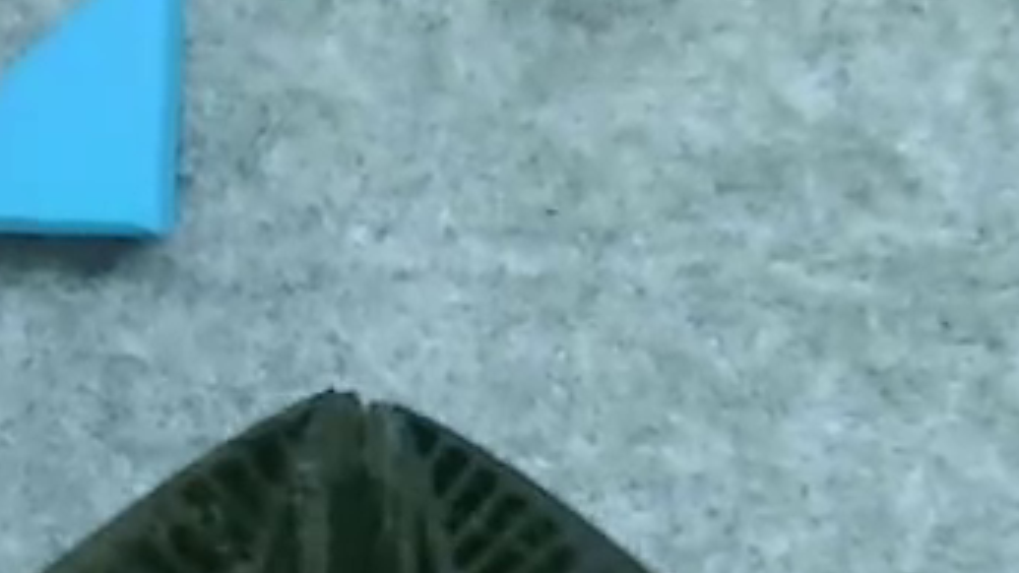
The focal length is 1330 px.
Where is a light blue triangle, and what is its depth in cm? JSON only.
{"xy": [66, 149], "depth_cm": 14.5}
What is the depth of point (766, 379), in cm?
15.1
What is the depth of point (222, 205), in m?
0.15
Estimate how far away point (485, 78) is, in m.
0.15
